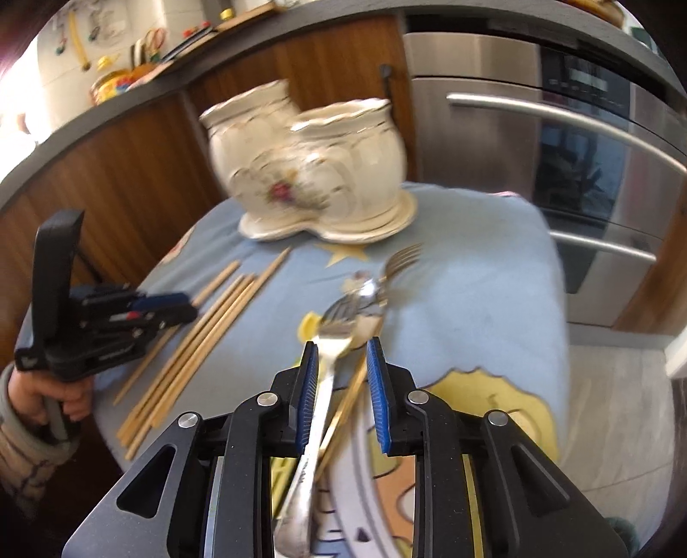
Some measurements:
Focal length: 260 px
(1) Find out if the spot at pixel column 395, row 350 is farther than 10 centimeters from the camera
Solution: yes
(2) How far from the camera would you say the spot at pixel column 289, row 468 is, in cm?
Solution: 11.1 centimeters
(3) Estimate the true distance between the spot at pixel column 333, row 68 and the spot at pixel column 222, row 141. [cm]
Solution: 27.8 centimeters
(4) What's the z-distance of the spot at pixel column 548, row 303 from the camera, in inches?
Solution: 5.9 inches
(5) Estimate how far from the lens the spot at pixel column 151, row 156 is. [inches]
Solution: 15.3 inches
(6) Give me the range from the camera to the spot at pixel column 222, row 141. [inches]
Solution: 7.1 inches
